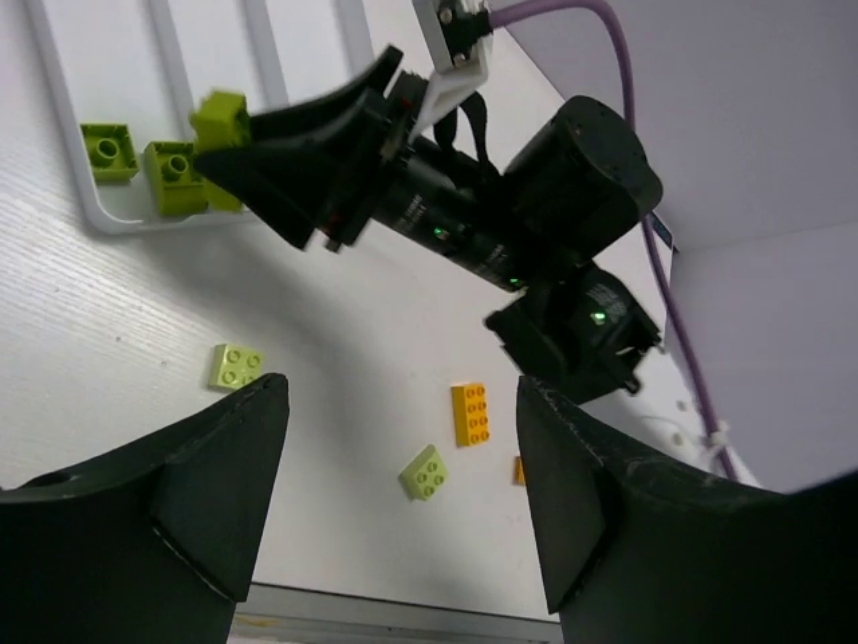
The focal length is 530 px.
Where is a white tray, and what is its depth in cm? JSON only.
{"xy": [136, 63], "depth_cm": 37.9}
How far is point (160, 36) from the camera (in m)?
0.39
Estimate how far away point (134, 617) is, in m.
0.07
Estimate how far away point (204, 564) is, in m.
0.09
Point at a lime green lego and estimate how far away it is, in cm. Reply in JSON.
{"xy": [111, 154], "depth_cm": 35.1}
